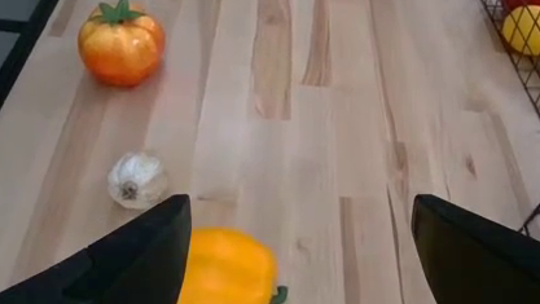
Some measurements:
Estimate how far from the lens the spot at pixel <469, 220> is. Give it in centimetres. 8.9
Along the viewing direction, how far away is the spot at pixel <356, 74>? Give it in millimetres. 455
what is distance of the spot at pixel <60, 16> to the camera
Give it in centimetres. 47.3
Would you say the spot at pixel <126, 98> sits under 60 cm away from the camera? Yes.
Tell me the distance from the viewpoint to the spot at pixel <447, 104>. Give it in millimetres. 439
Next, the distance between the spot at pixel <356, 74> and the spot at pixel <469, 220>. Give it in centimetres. 38.2
